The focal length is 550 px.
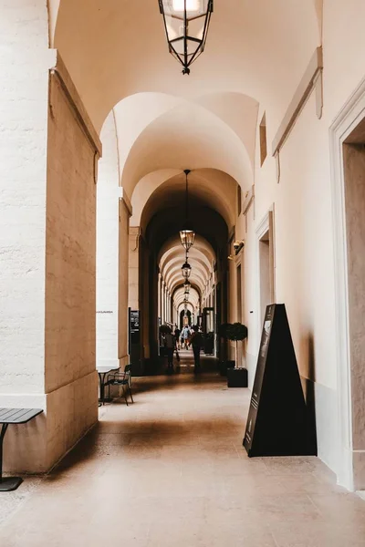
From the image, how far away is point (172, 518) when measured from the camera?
12.9ft

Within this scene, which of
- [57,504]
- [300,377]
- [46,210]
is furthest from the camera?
[300,377]

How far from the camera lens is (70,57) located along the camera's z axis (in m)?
6.23

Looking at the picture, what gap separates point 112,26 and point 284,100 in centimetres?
241

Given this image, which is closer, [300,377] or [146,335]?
[300,377]

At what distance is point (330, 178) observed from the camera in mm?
5094

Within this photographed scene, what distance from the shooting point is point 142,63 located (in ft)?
26.1

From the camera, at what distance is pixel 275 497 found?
4.40m

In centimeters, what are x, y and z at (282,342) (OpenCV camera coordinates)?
(109, 75, 599)

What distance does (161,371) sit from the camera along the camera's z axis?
58.4 ft

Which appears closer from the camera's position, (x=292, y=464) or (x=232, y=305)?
(x=292, y=464)

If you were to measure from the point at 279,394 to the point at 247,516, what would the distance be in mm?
2050

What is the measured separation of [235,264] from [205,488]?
10.7m

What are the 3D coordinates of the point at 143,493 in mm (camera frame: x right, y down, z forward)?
(-318, 1810, 4523)

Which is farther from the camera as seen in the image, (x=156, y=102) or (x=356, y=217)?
(x=156, y=102)

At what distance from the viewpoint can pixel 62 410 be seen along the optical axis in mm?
5797

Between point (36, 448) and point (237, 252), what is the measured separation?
990cm

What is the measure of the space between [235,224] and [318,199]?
9753 millimetres

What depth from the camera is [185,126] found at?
434 inches

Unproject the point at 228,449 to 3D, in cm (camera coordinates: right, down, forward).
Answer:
(51, 196, 612)

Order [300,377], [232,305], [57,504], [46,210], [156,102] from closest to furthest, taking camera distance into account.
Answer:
[57,504], [46,210], [300,377], [156,102], [232,305]

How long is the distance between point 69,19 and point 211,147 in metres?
6.47

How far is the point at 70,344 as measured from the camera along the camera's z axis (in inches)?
251
